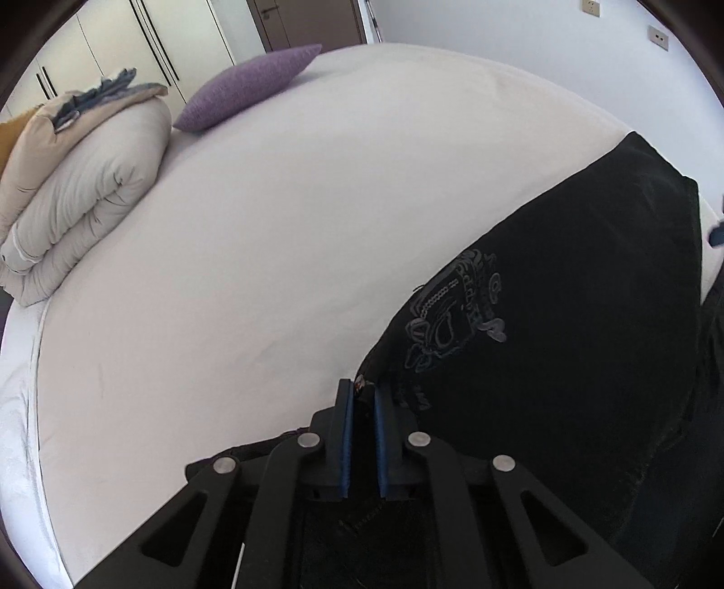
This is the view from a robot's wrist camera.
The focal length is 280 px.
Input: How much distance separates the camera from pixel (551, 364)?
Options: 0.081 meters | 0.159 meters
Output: 0.159 meters
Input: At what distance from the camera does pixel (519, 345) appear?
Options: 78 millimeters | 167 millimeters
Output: 167 millimeters
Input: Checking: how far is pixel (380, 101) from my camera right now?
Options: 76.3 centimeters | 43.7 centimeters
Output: 43.7 centimeters
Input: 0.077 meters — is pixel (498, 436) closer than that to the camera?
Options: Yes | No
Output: No
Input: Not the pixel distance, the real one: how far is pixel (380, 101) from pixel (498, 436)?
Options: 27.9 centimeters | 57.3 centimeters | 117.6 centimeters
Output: 57.3 centimeters
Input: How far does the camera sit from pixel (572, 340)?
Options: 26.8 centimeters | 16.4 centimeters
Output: 16.4 centimeters
